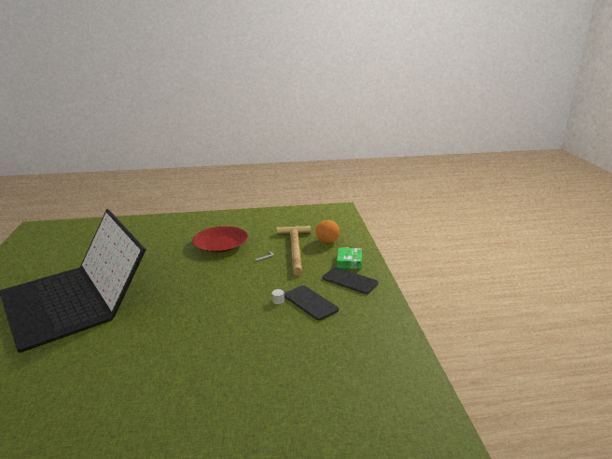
<question>How much distance separates the camera from the box @ (349, 257)?
Options: 0.81 meters | 4.12 meters | 1.40 meters | 2.40 meters</question>
<answer>1.40 meters</answer>
<question>Estimate the distance that separates the box @ (349, 257) and the phone @ (311, 302).
Options: 0.23 meters | 0.71 meters | 0.33 meters | 0.49 meters</question>
<answer>0.23 meters</answer>
<question>Order the phone @ (311, 302) and the hammer @ (295, 243) by distance to the camera: which is closest?
Options: the hammer | the phone</question>
<answer>the phone</answer>
